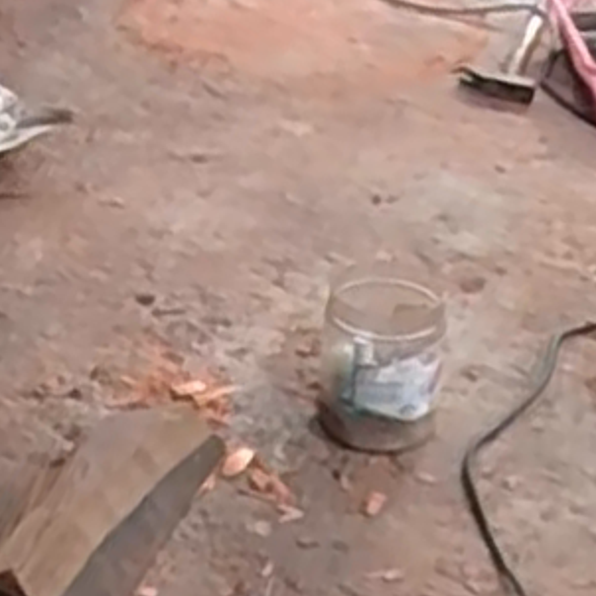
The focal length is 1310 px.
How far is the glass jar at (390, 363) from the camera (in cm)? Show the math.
Opposite edges: (381, 275), (381, 453)
Actual size ≈ 13.7 cm
Size in pixels = 453 - 275 = 178 px
Depth = focal length × actual size / size in pixels = 1310 × 13.7 / 178 = 100.8 cm
